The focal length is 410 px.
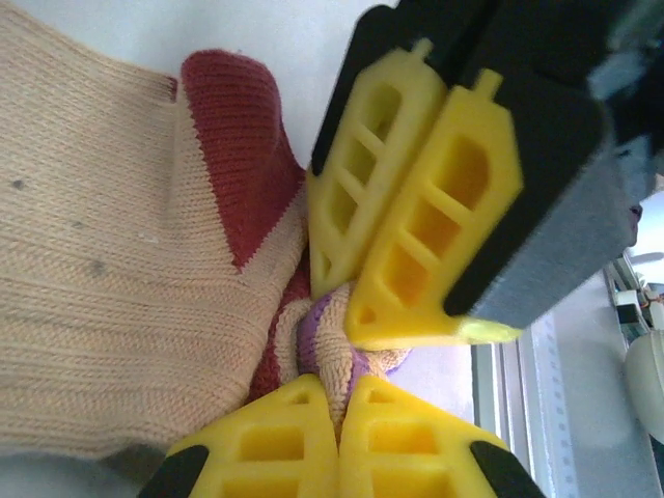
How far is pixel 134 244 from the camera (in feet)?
0.28

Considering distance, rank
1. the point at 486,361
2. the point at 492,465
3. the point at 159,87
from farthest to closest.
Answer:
the point at 486,361, the point at 159,87, the point at 492,465

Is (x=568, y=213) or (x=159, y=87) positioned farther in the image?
(x=159, y=87)

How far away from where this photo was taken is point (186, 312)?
3.38 inches

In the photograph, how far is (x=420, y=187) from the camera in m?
0.07

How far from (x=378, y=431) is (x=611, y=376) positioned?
56.0 cm

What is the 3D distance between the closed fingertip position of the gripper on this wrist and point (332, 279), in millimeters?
28

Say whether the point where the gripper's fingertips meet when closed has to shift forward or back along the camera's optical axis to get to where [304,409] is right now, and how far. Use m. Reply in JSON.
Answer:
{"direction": "back", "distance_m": 0.018}

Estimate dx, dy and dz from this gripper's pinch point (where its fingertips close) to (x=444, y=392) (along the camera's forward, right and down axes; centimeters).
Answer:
(8.8, 4.8, 2.9)

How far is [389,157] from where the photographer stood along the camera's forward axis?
0.08 meters

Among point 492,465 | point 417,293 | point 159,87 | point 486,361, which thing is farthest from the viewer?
point 486,361

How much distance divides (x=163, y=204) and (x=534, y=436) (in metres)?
0.26

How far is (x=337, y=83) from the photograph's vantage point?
9.3 centimetres

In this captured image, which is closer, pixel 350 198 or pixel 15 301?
pixel 15 301

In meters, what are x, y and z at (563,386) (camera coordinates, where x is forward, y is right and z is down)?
(0.327, 0.187, 0.112)

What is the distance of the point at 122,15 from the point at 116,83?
0.02m

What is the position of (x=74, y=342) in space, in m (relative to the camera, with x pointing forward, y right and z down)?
(0.076, -0.048, 0.018)

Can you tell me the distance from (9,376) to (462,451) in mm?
75

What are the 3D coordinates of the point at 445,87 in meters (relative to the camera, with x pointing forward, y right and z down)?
(0.075, 0.021, -0.030)

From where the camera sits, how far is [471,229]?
6.8 cm

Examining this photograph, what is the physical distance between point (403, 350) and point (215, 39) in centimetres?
10.7

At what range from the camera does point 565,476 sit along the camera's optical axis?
281mm

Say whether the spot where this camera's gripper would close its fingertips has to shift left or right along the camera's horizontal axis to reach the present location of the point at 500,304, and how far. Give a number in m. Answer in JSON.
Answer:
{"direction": "right", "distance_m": 0.029}

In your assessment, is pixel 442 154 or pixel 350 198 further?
pixel 350 198

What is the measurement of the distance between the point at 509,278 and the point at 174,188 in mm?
71

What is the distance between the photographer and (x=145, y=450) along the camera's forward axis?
8.3cm

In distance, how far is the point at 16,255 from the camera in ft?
0.24
